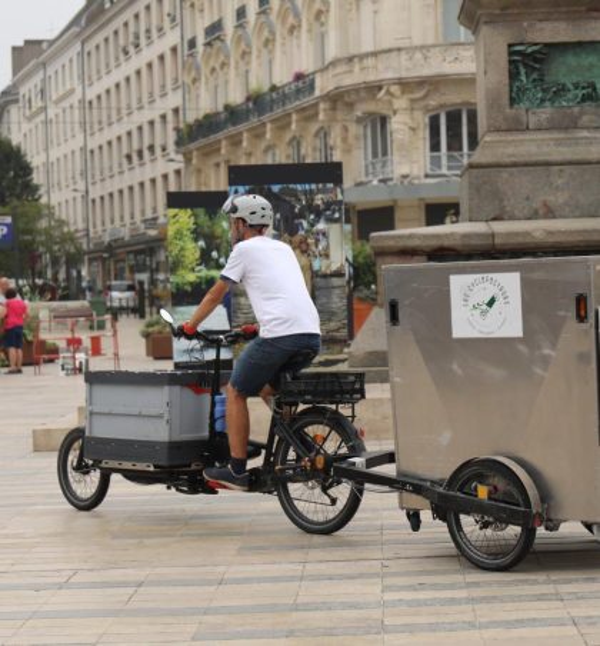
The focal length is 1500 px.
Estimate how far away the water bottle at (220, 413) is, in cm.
844.5
